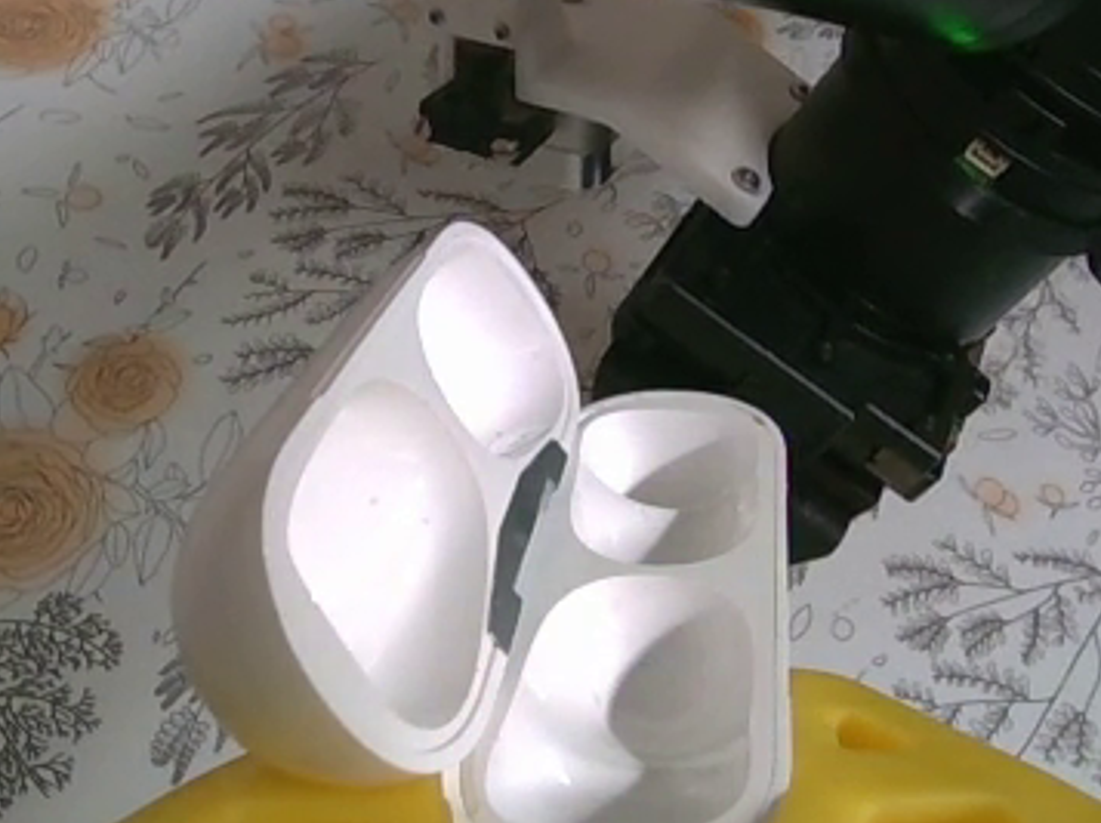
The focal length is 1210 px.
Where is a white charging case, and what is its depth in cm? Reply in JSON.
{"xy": [482, 584], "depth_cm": 8.2}
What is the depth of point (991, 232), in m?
0.202
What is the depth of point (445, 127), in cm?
24.9
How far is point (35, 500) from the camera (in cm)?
28.0
